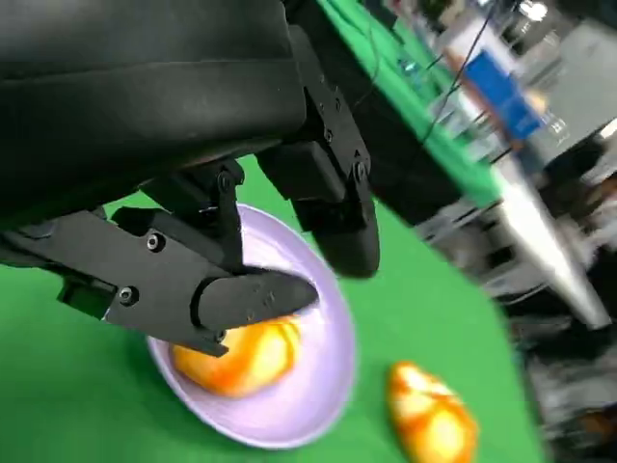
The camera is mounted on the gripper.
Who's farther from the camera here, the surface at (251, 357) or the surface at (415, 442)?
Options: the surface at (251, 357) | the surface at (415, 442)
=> the surface at (415, 442)
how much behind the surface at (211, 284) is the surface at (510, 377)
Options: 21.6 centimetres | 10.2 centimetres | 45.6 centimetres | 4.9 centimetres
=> 45.6 centimetres
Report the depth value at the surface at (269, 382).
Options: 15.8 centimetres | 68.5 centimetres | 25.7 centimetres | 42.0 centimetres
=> 25.7 centimetres
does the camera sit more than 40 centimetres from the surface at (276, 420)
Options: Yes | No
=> No
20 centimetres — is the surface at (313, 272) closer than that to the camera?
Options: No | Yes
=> No
